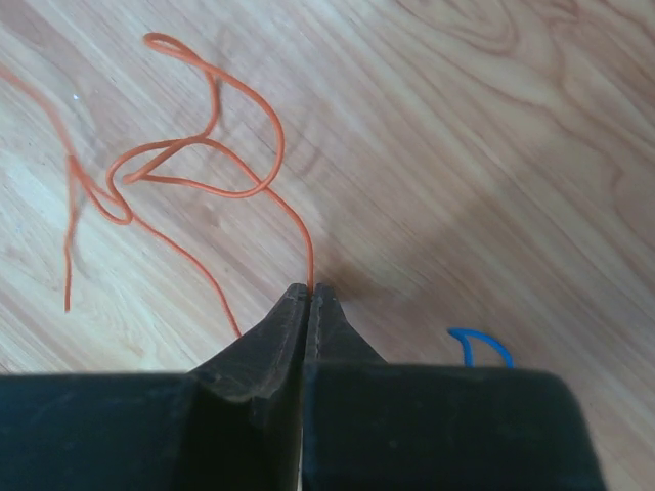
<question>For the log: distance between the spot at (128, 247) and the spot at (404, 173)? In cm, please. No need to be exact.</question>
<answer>12cm or so.</answer>
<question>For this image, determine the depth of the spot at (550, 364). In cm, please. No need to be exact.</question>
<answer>It's 14cm away.</answer>
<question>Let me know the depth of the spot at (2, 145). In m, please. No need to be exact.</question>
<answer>I'd say 0.18m.</answer>
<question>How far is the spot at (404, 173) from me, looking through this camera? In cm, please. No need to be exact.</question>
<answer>Around 13cm.</answer>
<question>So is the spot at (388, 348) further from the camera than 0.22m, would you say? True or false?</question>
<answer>false</answer>
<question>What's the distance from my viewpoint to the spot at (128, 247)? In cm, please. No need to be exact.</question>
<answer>18cm.</answer>
